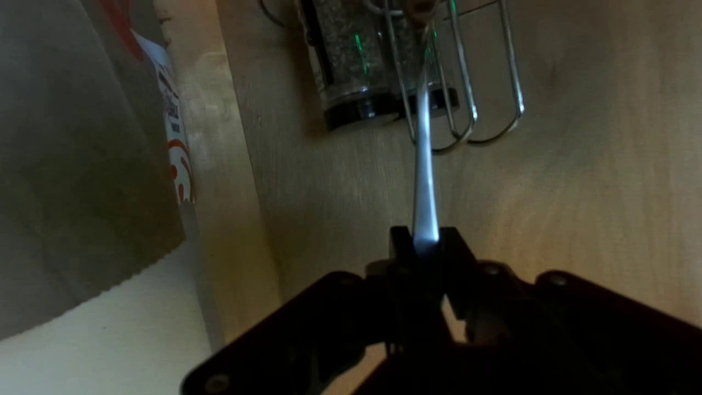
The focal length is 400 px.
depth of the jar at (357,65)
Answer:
22.7 centimeters, roughly.
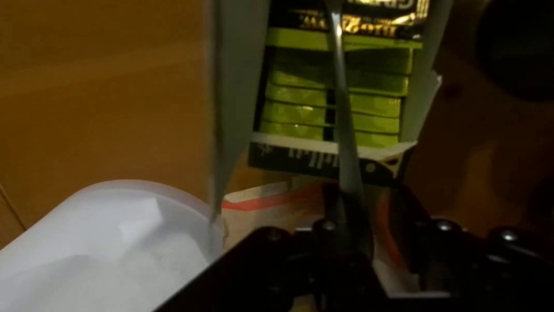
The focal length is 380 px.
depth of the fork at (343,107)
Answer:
16.1 centimeters, roughly.
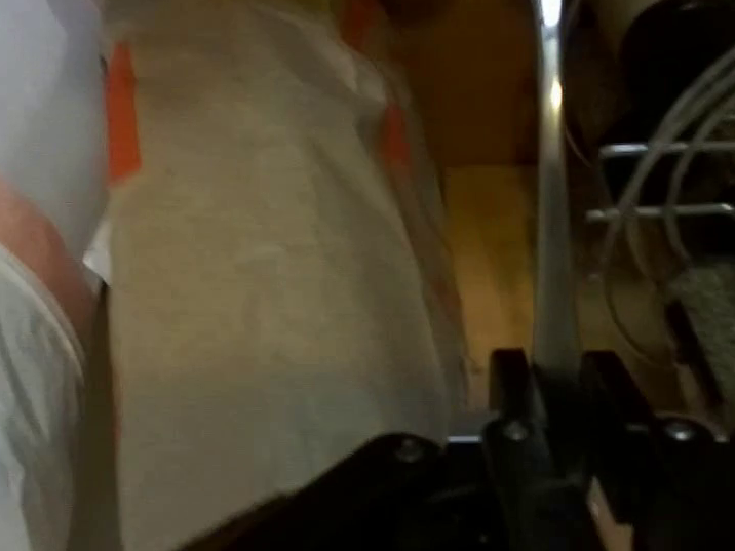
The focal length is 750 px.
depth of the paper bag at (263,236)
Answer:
19.4 centimeters, roughly.
